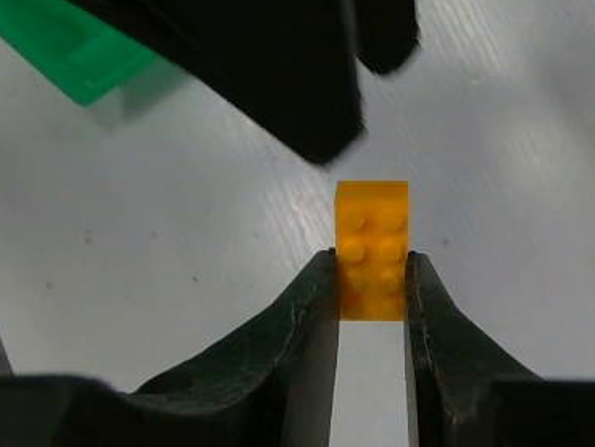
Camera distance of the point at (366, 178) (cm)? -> 35.7
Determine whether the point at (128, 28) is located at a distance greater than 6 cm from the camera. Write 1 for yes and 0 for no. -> 1
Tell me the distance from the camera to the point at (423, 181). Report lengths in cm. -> 34.6
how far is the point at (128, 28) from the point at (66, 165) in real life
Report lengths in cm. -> 34.4
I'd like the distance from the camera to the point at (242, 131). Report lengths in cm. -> 38.6
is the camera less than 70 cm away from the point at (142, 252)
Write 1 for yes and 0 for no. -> 1
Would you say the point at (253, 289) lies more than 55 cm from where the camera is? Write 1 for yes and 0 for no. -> 0
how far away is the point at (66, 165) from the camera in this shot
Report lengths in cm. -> 42.8
